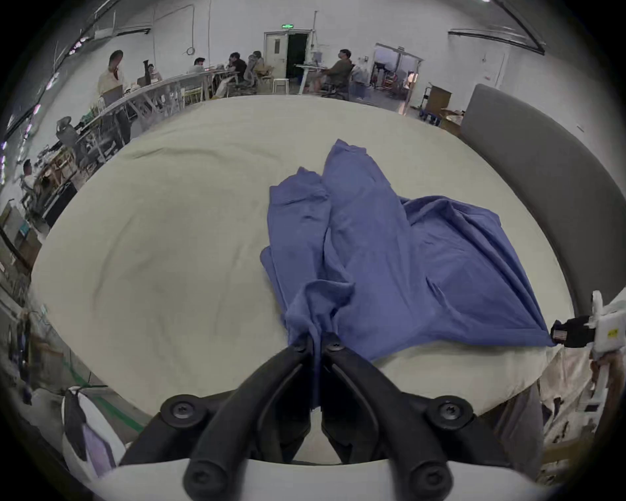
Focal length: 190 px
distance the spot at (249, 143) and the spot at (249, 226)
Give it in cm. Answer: approx 29.5 centimetres
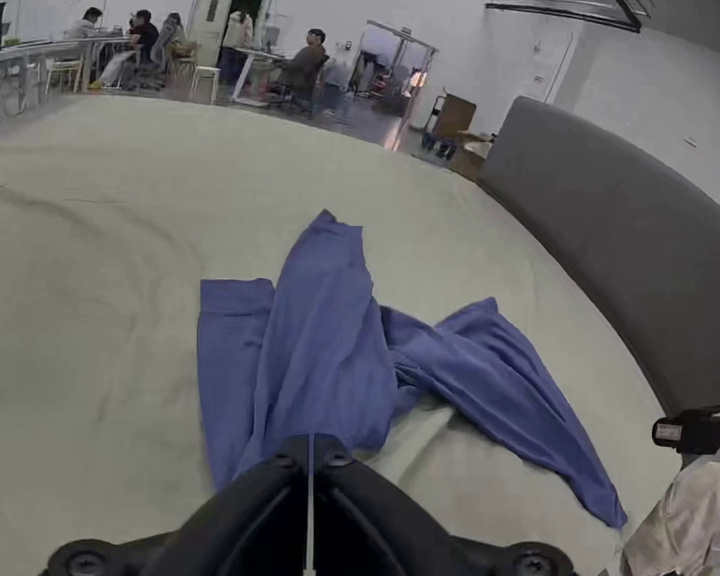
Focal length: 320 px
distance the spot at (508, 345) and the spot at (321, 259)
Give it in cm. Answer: approx 28.5 centimetres
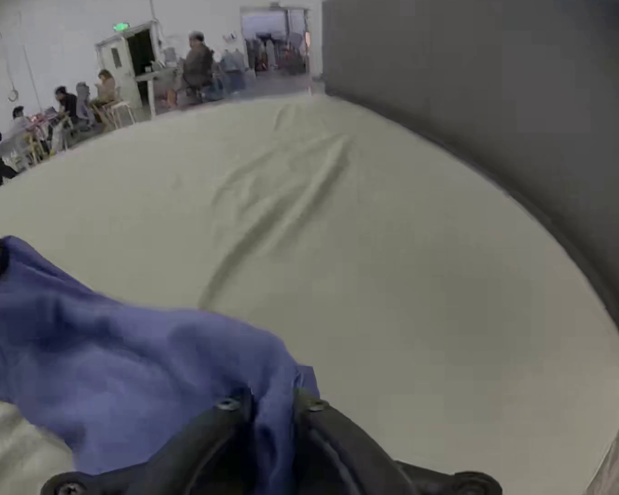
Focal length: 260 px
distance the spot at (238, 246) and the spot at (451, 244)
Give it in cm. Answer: approx 26.7 centimetres
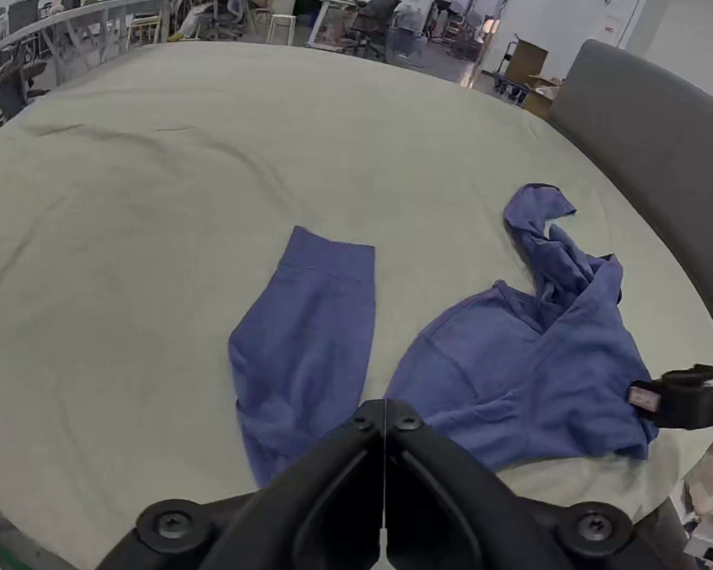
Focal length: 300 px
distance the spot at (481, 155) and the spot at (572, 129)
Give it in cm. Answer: approx 90.4 centimetres
